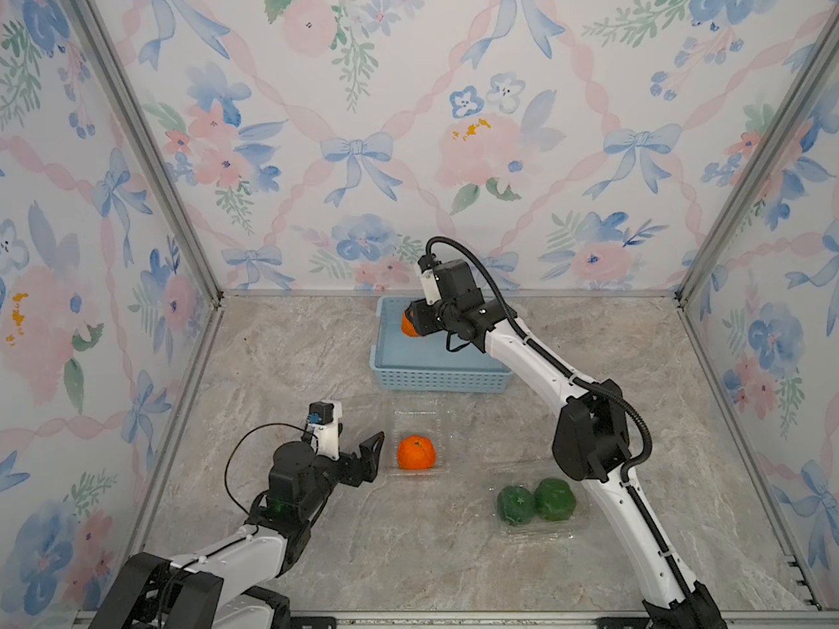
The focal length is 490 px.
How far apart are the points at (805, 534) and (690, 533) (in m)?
0.215
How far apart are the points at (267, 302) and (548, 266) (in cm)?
69.5
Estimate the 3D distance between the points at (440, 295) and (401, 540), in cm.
43.3
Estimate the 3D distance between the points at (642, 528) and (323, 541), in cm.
51.5
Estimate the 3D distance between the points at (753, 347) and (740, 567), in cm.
44.2
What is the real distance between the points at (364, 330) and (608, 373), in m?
0.560
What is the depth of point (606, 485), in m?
0.675
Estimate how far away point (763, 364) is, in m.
0.997
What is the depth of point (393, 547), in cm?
85.2
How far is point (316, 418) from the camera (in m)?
0.758
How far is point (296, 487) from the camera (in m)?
0.675
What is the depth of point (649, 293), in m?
1.263
